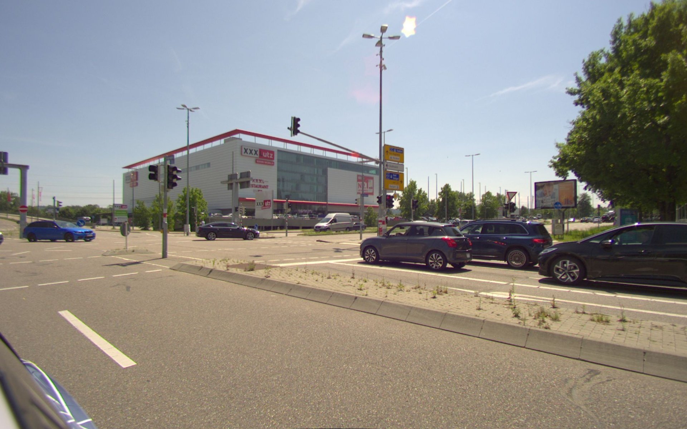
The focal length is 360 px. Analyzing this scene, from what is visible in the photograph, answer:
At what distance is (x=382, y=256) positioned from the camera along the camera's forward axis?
11976 millimetres

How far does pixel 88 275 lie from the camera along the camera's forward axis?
878 centimetres

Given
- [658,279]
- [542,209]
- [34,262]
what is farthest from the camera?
[542,209]

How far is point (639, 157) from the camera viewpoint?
20.4 m

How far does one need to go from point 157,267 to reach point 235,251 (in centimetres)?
647

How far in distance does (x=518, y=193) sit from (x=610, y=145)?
6.67 metres

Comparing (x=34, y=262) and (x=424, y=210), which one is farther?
(x=424, y=210)

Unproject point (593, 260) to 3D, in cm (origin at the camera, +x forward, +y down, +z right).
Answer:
(824, 105, 590)

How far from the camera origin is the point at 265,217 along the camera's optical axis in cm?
5532

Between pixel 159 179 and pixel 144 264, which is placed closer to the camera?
pixel 144 264

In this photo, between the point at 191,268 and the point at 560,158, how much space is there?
29149 millimetres

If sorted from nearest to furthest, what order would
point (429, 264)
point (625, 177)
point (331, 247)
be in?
1. point (429, 264)
2. point (331, 247)
3. point (625, 177)

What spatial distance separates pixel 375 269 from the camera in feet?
34.9

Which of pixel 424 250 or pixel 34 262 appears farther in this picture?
pixel 34 262

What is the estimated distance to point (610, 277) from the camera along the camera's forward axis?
8022mm

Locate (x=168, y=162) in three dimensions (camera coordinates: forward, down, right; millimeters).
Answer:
(12201, -1681, -5797)

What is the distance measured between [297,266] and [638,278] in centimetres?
847

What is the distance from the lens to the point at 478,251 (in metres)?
12.8

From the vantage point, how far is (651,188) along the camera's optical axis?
21.9 meters

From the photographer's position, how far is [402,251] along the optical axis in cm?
1143

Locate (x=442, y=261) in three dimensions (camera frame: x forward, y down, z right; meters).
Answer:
(10.54, 1.39, 3.07)

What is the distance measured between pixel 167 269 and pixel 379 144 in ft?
58.0

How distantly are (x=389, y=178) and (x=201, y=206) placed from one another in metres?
49.2
